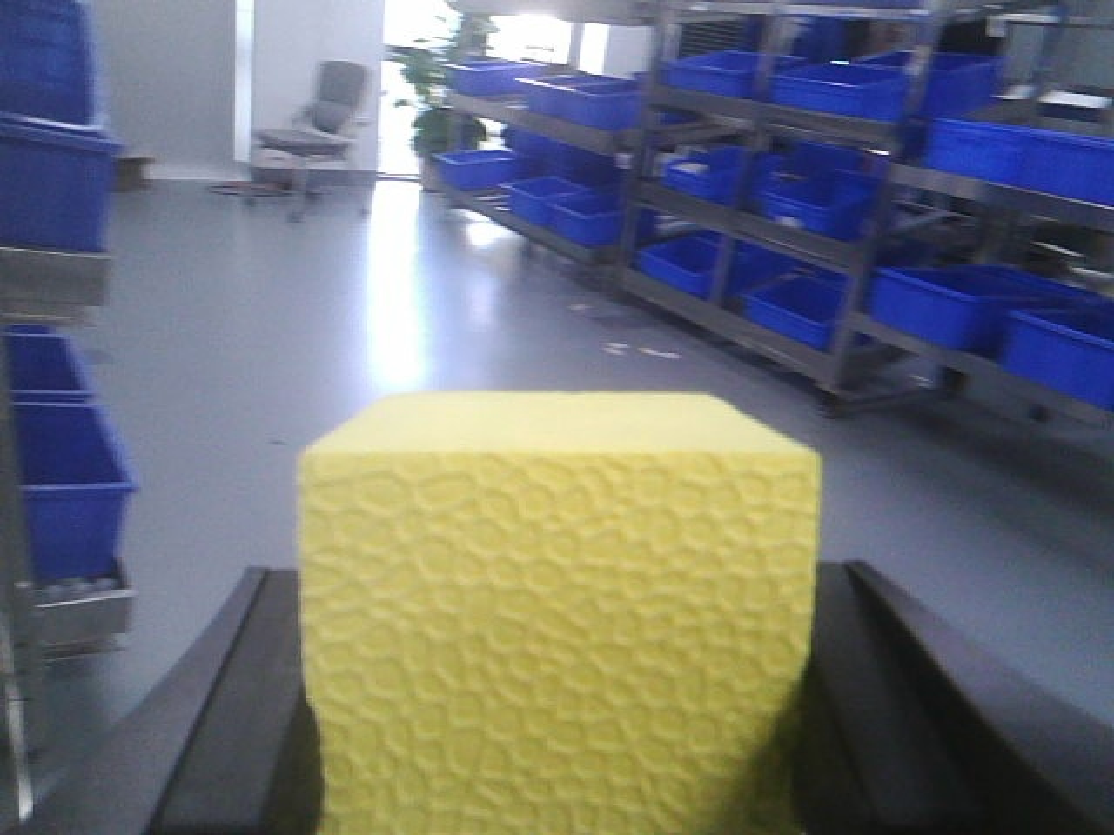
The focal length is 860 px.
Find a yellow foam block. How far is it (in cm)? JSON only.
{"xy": [559, 583], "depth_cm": 8.2}
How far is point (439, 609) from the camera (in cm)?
8.1
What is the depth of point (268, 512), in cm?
216.6
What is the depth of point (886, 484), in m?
2.60
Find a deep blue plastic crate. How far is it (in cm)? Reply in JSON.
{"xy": [56, 173], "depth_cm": 91.3}
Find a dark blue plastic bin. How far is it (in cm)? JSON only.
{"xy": [79, 460], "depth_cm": 168.1}
